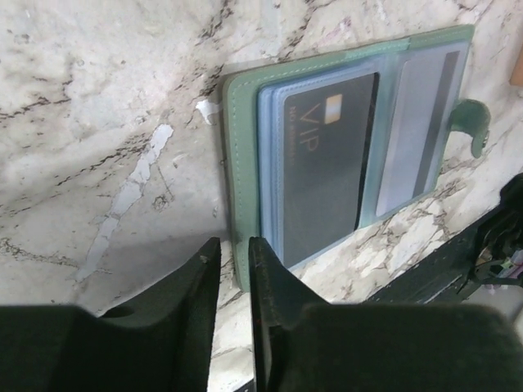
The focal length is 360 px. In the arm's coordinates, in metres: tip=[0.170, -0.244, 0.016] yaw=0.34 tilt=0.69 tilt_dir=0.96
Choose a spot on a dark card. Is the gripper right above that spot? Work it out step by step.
Dark card: at (327, 162)
Going straight down, the gripper lands at: (230, 240)
Error right in the image ≈ 0.047 m
Error up in the image ≈ 0.027 m
Image right, in the arm's axes = (cos(yaw), sin(yaw)) = (cos(0.34), sin(0.34)) = (0.943, 0.333)
Image up, in the arm's axes = (-sin(yaw), cos(yaw)) = (-0.333, 0.943)
Move = error right × image right + error up × image up = 0.047 × (0.943, 0.333) + 0.027 × (-0.333, 0.943) = (0.035, 0.041) m
Goal = tip + move = (0.170, -0.244) + (0.035, 0.041) = (0.205, -0.203) m
Length of the move = √(0.035² + 0.041²) = 0.054 m
Lined up (within 0.02 m)? 0.054 ≥ 0.02, so no
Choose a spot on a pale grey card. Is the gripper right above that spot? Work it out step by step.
Pale grey card: at (414, 121)
Going straight down, the gripper lands at: (230, 240)
Error right in the image ≈ 0.112 m
Error up in the image ≈ 0.035 m
Image right, in the arm's axes = (cos(yaw), sin(yaw)) = (cos(0.34), sin(0.34)) = (0.943, 0.333)
Image up, in the arm's axes = (-sin(yaw), cos(yaw)) = (-0.333, 0.943)
Move = error right × image right + error up × image up = 0.112 × (0.943, 0.333) + 0.035 × (-0.333, 0.943) = (0.094, 0.070) m
Goal = tip + move = (0.170, -0.244) + (0.094, 0.070) = (0.264, -0.174) m
Length of the move = √(0.094² + 0.070²) = 0.117 m
Lined up (within 0.02 m)? 0.117 ≥ 0.02, so no
